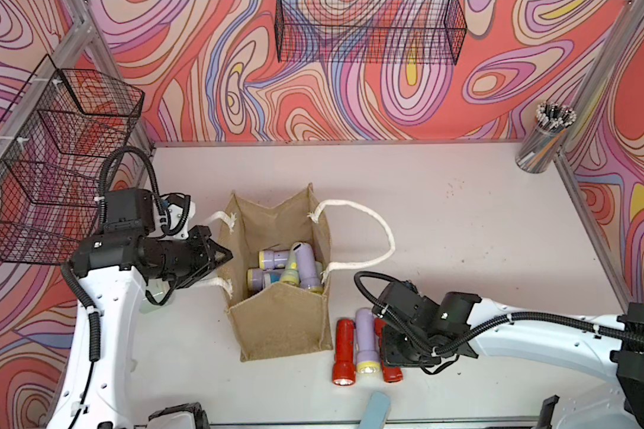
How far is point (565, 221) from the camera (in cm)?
107.3
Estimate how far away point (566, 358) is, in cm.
49.0
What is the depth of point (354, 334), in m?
0.87
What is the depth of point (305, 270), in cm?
85.3
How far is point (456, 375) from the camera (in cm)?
83.7
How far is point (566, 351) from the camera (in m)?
0.48
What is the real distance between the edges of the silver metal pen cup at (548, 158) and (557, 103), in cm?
13.8
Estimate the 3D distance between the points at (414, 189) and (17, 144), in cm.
84.0
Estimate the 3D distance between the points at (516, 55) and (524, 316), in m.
0.72
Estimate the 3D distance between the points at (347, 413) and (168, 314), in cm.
42.1
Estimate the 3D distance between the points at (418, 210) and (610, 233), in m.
0.47
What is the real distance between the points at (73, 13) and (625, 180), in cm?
127.8
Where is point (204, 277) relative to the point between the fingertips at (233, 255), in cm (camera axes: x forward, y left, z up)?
-6.8, 3.0, -2.3
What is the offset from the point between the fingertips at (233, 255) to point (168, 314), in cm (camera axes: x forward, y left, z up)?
15.7, 17.5, -14.9
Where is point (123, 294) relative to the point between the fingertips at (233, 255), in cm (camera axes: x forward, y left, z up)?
-27.9, 5.7, 0.3
